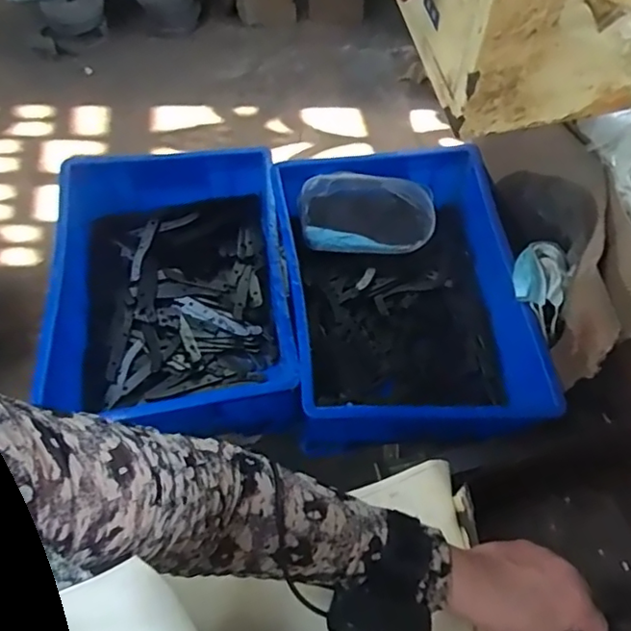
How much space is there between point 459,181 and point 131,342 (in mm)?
525

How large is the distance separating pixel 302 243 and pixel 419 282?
0.18 m

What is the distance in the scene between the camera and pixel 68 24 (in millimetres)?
1966

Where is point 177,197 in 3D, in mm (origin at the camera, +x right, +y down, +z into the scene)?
(-213, -182, 890)

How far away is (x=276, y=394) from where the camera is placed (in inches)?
26.23

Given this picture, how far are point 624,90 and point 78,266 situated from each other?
2.308ft

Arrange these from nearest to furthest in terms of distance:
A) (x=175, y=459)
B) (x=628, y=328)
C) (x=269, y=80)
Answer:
(x=175, y=459) → (x=628, y=328) → (x=269, y=80)

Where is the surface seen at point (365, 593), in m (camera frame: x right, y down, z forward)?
(0.037, 0.202, 0.419)

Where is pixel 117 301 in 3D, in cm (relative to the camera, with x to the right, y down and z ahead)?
(-28.3, -2.0, 82.5)

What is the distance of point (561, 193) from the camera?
0.66 m

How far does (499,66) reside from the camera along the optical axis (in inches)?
16.82

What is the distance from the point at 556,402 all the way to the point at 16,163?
5.863ft

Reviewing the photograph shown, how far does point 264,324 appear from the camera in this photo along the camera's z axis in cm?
81.8

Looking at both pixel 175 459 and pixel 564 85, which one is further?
pixel 564 85

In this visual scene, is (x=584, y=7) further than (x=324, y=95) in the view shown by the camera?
No

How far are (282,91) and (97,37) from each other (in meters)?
0.68

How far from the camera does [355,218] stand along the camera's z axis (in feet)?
2.79

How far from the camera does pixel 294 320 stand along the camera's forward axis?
68.9cm

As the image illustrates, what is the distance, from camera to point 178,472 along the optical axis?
0.35 m

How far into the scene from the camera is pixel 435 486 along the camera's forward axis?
0.58 metres

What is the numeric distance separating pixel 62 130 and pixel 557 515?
1.79m

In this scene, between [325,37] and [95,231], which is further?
[325,37]

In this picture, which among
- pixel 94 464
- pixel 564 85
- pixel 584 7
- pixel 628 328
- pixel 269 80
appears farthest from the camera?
pixel 269 80
